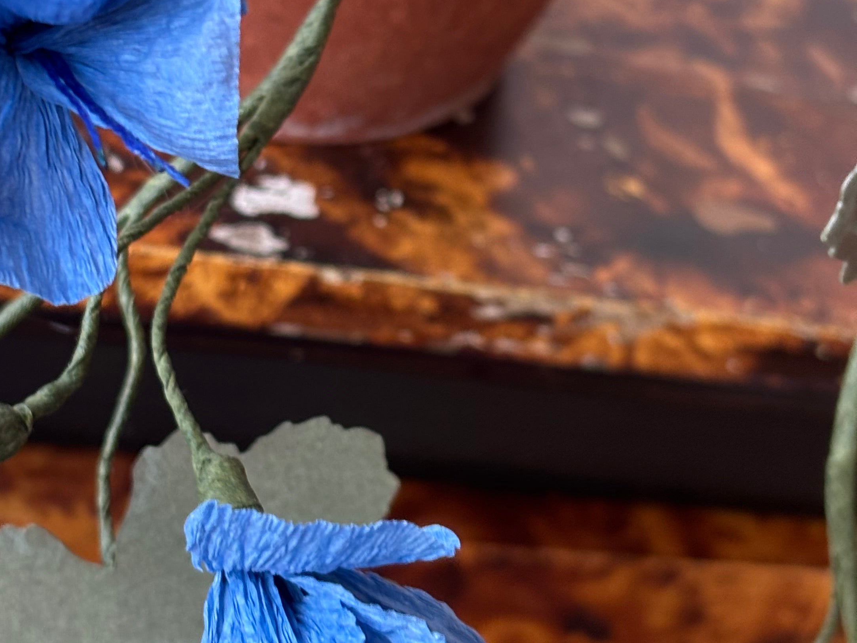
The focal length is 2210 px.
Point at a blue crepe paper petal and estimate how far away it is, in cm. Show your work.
Pixel: (305, 544)
Opposite edges: (186, 537), (455, 547)
Span in the image = √((455 - 186)² + (547 - 537)²) = 269 px
True span ≈ 2.5 cm
Distance from the camera = focal length × true span / span in the image = 2210 × 2.5 / 269 = 20.5 cm
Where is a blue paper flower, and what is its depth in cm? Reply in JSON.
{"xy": [58, 62], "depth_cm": 19.9}
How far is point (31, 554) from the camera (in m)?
0.280
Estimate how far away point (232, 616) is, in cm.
20.4
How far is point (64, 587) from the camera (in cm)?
27.9
